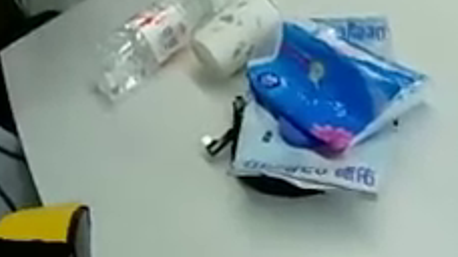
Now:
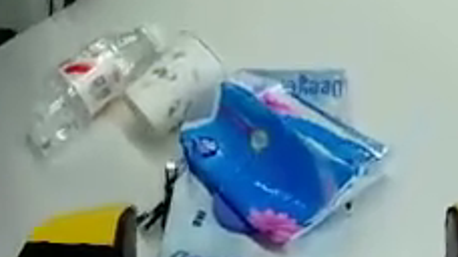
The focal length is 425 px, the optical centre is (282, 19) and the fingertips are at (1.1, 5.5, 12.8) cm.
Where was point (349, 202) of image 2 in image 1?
[396, 120]
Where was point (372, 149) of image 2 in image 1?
[414, 78]
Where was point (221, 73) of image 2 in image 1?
[280, 20]
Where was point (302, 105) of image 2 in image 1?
[351, 47]
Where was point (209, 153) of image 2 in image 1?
[273, 85]
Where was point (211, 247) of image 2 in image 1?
[280, 157]
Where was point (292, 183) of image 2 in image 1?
[347, 103]
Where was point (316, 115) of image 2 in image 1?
[364, 54]
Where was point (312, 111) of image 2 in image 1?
[360, 51]
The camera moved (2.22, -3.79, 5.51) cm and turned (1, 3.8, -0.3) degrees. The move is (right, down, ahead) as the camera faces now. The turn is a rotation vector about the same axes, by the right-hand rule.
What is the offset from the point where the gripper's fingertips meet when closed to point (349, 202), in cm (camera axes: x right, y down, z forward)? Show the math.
In image 1: (396, 120)
Lens distortion: too large to triangulate
Estimated depth: about 26.2 cm
Right of the camera: about 4.5 cm
Down from the camera: about 12.2 cm
From the fingertips = (right, down, depth) - fingertips = (4.5, 12.2, 26.2) - (1.1, 5.5, 12.8) = (3.4, 6.7, 13.4) cm
Would the fingertips close on that exact spot? no
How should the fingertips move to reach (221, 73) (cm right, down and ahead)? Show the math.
In image 1: (280, 20)
Lens distortion: small
Corrected for the turn = (280, 20) rotated by (-1, -3.8, 0.3) degrees = (252, 27)
Shift in y = 27 - 73 = -46 px
Pixels from centre = 27 - 19 = 8 px
Depth = (focal length * move down - pixels from centre * move ahead) / shift = (425 * (-3.79) - 8 * 5.51) / (-46) = (-1610.75 - 44.08) / (-46) = -1654.83 / (-46) = 36.0 cm
Right of the camera = (x - centre x) * depth / focal length = (221 - 282) * 36.0 / 425 = -5.2 cm
Down from the camera = (y - centre y) * depth / focal length = (73 - 19) * 36.0 / 425 = 4.6 cm
From the fingertips = (right, down, depth) - fingertips = (-5.2, 4.6, 36.0) - (1.1, 5.5, 12.8) = (-6.3, -0.9, 23.2) cm
Would the fingertips close on that exact spot? no
